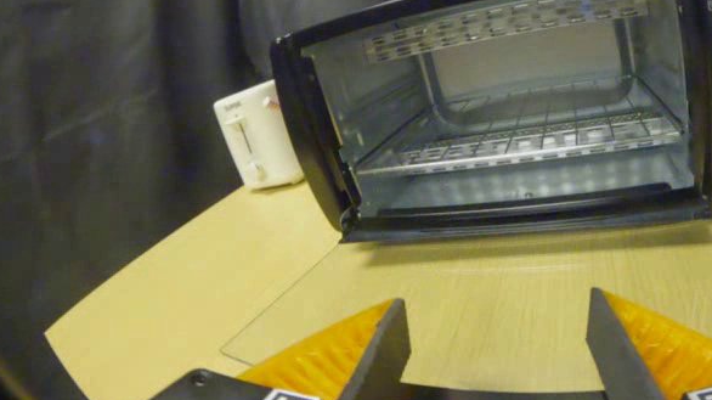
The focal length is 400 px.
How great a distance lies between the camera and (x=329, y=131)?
296 mm

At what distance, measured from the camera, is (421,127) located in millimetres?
389

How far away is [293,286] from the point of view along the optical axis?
0.327 metres

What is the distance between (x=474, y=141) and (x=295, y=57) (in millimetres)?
183

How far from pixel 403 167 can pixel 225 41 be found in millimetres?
760

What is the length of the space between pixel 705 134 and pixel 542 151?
0.409ft

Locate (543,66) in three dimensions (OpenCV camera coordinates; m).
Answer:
(0.197, -0.167, 0.372)

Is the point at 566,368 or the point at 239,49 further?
the point at 239,49

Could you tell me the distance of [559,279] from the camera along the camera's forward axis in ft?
0.696

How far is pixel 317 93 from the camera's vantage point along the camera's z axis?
283 millimetres

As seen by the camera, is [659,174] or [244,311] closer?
[659,174]

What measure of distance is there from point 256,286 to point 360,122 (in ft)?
0.627

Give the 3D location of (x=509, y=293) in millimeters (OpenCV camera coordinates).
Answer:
(87, 67, 221)

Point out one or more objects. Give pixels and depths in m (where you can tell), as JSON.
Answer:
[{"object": "small white appliance", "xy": [255, 134], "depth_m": 0.539}, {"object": "black toaster oven", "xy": [535, 96], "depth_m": 0.387}, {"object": "table", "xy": [181, 281]}]

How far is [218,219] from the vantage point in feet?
1.872

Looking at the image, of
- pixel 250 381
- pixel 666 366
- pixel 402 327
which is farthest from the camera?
pixel 402 327

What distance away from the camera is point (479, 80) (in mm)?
413

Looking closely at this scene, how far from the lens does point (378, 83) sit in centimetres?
34.1
